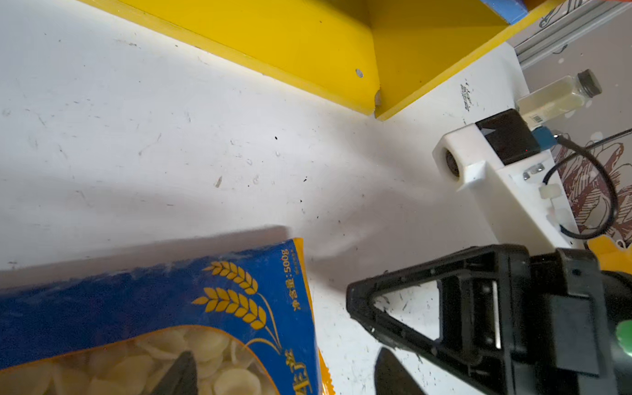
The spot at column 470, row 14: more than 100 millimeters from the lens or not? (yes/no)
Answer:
Yes.
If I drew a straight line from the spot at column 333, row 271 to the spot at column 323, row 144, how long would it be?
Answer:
Roughly 103 millimeters in a straight line.
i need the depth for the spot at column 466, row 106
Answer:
484 millimeters, roughly.
